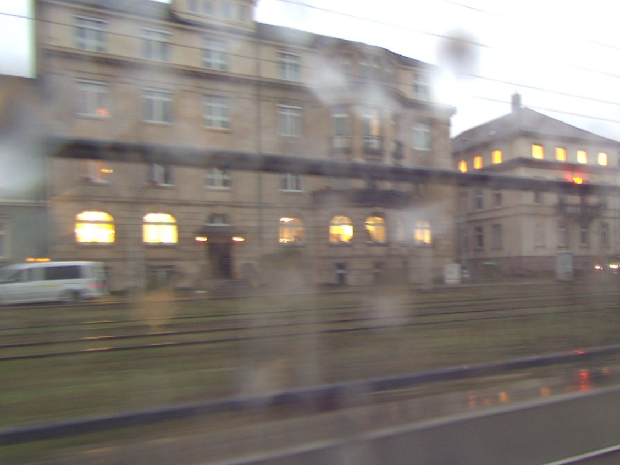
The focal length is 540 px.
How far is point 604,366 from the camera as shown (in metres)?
3.93

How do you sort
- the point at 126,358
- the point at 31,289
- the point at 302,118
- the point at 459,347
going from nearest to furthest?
the point at 302,118, the point at 459,347, the point at 126,358, the point at 31,289

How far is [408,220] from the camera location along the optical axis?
41978 mm

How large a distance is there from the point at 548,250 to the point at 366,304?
4048 centimetres

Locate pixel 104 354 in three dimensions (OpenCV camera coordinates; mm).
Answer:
(-2264, 1331, 6477)

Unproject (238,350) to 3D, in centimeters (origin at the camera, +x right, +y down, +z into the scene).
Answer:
(-78, 127, 619)

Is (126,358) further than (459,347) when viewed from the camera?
Yes

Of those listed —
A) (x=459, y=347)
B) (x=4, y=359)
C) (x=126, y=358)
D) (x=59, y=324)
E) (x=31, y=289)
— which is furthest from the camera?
(x=31, y=289)

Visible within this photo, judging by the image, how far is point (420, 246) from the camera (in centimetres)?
4224

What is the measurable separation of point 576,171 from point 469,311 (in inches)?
1778

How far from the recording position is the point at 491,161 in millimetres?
49044

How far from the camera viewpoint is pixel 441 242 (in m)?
42.9

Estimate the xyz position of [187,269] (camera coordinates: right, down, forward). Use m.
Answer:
(-0.41, 0.13, 1.98)

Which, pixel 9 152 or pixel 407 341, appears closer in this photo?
pixel 407 341

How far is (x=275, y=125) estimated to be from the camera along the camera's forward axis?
363 cm

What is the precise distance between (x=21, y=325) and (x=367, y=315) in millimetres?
6152

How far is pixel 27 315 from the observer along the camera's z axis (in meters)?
12.6

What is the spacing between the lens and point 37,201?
111 feet

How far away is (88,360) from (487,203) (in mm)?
48245

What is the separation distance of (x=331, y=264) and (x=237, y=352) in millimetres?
4025

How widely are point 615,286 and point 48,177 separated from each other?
117 feet

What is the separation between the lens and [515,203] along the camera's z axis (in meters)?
46.3

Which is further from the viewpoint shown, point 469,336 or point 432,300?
point 432,300
